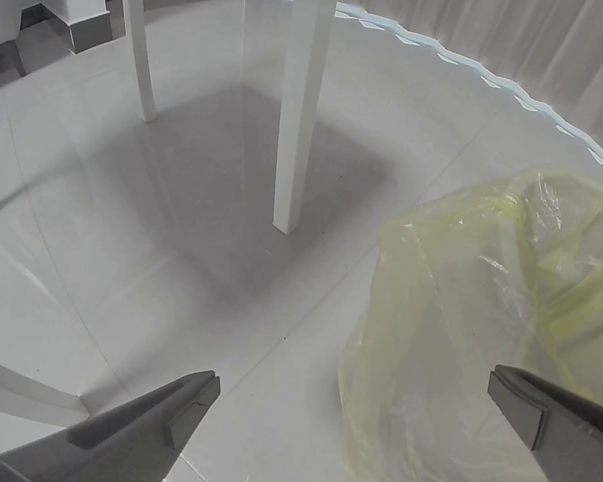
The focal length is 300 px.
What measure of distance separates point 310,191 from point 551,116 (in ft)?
3.874

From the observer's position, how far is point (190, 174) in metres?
0.452

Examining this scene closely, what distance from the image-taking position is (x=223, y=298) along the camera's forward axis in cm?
34.3

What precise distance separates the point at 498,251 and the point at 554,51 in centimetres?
131.2

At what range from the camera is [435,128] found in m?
0.638

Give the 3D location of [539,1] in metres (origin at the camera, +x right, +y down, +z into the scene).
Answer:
(0.856, -0.906, 0.677)

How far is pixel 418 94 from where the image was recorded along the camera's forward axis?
2.440ft

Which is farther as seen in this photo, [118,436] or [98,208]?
[98,208]

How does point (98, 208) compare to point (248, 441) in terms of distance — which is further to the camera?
point (98, 208)

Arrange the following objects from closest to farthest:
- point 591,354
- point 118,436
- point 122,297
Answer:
1. point 118,436
2. point 591,354
3. point 122,297

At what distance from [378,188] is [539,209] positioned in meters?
0.341

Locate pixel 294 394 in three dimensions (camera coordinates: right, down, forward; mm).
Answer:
(-11, 159, 289)

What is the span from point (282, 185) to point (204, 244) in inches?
5.15

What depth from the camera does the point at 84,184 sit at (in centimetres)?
41.8

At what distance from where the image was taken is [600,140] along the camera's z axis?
78.5cm

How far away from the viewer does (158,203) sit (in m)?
0.413

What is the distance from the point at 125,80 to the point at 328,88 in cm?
49.9

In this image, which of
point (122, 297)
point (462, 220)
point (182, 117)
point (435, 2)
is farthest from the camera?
point (435, 2)

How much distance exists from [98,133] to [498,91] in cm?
130.2

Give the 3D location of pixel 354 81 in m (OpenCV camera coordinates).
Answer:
(0.134, -0.428, 0.725)

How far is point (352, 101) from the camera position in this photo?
2.148 ft

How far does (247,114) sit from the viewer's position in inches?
22.30
